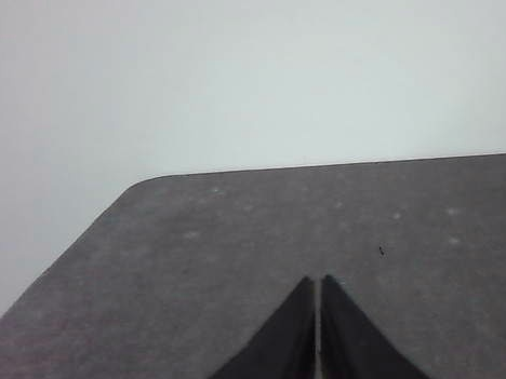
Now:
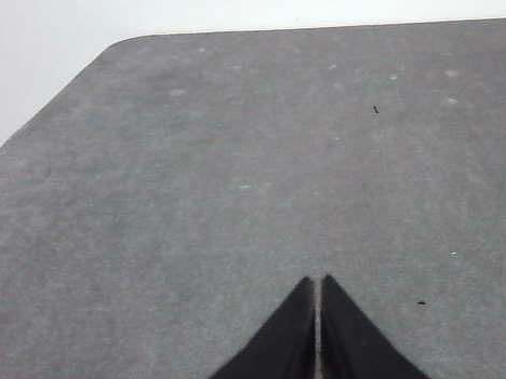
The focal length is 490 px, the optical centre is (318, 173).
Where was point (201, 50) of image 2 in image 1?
[215, 189]
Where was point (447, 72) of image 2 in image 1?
[447, 211]
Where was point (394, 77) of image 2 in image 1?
[397, 215]
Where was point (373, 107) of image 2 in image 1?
[379, 248]
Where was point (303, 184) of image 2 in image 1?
hidden
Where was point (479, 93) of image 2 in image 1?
[480, 232]
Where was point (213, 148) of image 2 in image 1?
[225, 295]
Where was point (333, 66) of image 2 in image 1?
[339, 205]
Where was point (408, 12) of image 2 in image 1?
[407, 150]
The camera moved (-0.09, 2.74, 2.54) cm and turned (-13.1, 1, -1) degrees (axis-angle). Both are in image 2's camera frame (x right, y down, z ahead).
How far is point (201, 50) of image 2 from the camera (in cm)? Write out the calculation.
Match in image 1: (215, 189)
Lens distortion: small
With the camera's turn undone = (215, 189) rotated by (13.1, -1, 1) degrees = (205, 74)
Shift in y = 74 − 50 = 24 px
Pixels from centre = 74 − 173 = -99 px
Depth = (focal length × move down − pixels from centre × move ahead) / shift = (490 × 2.74 − (-99) × 2.54) / 24 = (1342.6 − (-251.46)) / 24 = 1594.06 / 24 = 66.4 cm
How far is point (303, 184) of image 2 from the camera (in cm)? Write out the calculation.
Match in image 1: hidden, so can't triangulate
Estimated depth ≈ 37.4 cm
